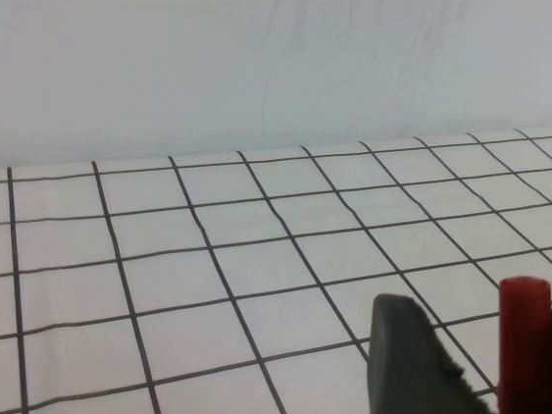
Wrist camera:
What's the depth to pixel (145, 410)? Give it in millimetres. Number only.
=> 241
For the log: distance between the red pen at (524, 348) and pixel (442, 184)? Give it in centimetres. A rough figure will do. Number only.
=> 32
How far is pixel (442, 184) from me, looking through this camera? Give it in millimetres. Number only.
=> 426
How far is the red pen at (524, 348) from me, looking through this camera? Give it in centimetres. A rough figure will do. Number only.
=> 12
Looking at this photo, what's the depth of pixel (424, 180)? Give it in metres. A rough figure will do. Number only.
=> 0.43
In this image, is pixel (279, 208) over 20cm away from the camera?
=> yes
